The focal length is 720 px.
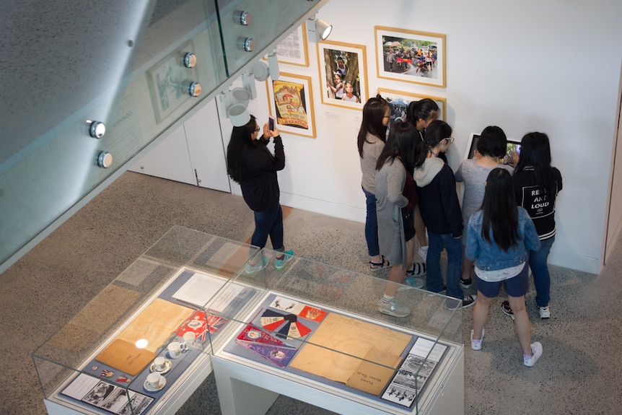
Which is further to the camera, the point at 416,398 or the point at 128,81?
the point at 416,398

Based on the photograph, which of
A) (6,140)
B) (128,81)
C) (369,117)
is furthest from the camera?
(369,117)

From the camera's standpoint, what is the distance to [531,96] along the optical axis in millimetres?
5938

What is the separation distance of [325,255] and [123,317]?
8.46 feet

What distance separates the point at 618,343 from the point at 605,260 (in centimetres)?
110

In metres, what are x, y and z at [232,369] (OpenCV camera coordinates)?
(-0.51, 1.05, 4.66)

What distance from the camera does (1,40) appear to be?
6.93 feet

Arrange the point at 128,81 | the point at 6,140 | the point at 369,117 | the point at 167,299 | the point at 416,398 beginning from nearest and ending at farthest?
the point at 6,140
the point at 128,81
the point at 416,398
the point at 167,299
the point at 369,117

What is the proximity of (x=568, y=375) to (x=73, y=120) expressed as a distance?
14.5ft

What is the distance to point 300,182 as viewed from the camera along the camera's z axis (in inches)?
299

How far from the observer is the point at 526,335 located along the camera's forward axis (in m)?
5.39

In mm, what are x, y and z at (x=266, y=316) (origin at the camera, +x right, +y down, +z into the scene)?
(-290, 712, 4695)

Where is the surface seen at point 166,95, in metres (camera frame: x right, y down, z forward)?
(-0.56, -0.44, 2.81)

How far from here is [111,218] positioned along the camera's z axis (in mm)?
7980

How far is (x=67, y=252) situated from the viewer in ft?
24.5

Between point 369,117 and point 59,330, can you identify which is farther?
point 369,117

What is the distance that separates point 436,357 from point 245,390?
1.43 m

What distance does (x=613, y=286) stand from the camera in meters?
6.26

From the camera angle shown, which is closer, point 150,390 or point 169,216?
point 150,390

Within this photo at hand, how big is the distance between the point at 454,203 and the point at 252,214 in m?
2.74

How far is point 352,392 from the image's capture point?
425cm

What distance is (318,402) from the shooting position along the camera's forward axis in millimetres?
4355

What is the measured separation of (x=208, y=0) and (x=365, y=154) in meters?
3.28
